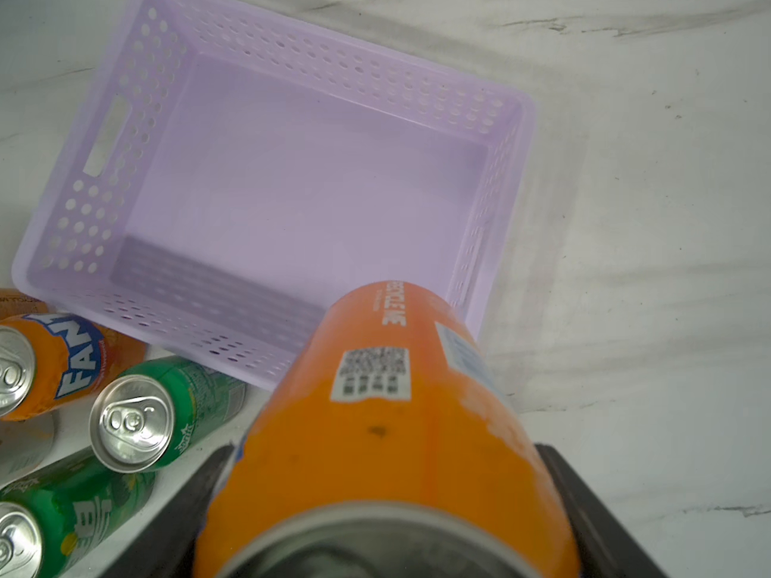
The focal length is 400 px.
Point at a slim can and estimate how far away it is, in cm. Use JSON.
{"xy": [33, 363], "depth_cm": 26.0}
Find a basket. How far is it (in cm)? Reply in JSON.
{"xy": [283, 164], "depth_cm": 39.2}
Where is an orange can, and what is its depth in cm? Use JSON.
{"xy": [402, 435], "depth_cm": 6.0}
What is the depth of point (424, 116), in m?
0.383
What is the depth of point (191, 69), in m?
0.409
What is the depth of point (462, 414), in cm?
6.6
